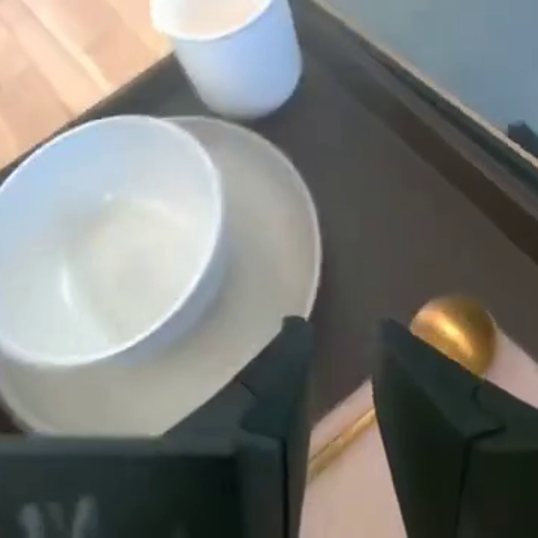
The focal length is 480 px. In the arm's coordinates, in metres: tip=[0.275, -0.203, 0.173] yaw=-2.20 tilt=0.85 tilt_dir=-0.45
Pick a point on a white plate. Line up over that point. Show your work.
White plate: at (262, 269)
Going straight down, the gripper lands at: (377, 444)
Offset right in the picture ≈ -0.064 m
Offset up in the picture ≈ 0.108 m
Picture right, in the arm's axes = (cos(yaw), sin(yaw)) = (cos(-2.20), sin(-2.20)) = (-0.589, -0.808)
Picture up, in the arm's axes = (-sin(yaw), cos(yaw)) = (0.808, -0.589)
Move = offset right × picture right + offset up × picture up = -0.064 × (-0.589, -0.808) + 0.108 × (0.808, -0.589) = (0.125, -0.012) m
Target = tip + move = (0.275, -0.203) + (0.125, -0.012) = (0.400, -0.215) m
Distance to move = √(0.125² + (-0.012)²) = 0.126 m
Lined up already (within 0.02 m)? 0.126 ≥ 0.02, so no
